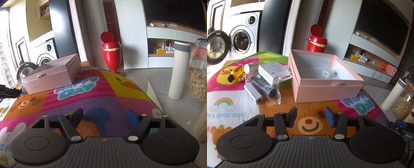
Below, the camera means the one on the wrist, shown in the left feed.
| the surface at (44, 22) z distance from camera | 57.8 in |
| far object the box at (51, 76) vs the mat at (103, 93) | the box |
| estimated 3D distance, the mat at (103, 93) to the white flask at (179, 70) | 10.3 in |
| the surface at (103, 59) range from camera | 58.0 in |
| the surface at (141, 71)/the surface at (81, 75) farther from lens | the surface at (141, 71) |
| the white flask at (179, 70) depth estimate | 9.7 in |
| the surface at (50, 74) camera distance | 10.0 in |
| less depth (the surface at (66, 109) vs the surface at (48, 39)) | the surface at (66, 109) |
